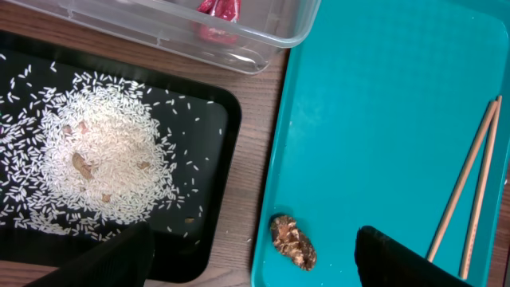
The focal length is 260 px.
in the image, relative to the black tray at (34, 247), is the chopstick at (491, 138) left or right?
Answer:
right
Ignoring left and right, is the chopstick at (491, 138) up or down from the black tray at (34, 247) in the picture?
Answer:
up
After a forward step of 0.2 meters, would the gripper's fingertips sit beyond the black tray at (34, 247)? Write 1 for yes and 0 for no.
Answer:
1
